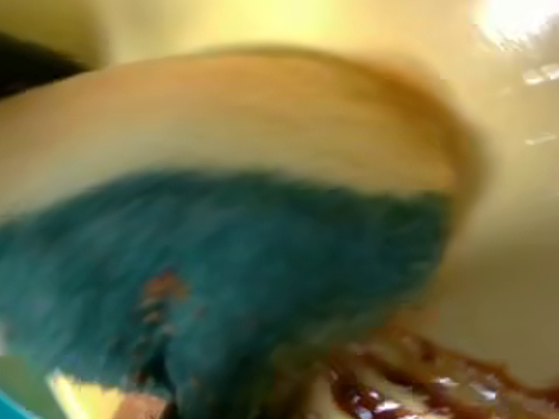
How far is the sponge seen at x=204, y=242 from where the picture was taken?
1: 6.6 centimetres
2: 4.2 centimetres
3: 10.4 centimetres
4: 16.4 centimetres
1

How far is pixel x=464, y=312 from where the picture was taken?
1: 3.9 centimetres
2: 8.1 centimetres
2

How far is pixel x=164, y=288 from where the picture was taken?
1: 6.7 centimetres
2: 14.6 centimetres
3: 31.8 centimetres
1

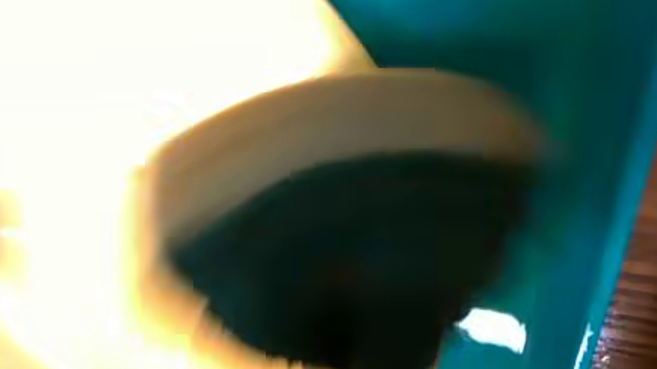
How far is pixel x=41, y=171 from where the picture was taken?
1: 7.8 centimetres
2: 1.6 centimetres
3: 3.6 centimetres
4: 17.2 centimetres
4

How far is pixel x=373, y=14 from where the picture was taken?
1: 51.1 centimetres
2: 12.1 centimetres
3: 24.8 centimetres
4: 105.0 centimetres
2

How far is pixel x=106, y=123 from where the picture was taken?
1: 15.8 centimetres
2: 27.9 centimetres
3: 5.1 centimetres
4: 9.0 centimetres
1

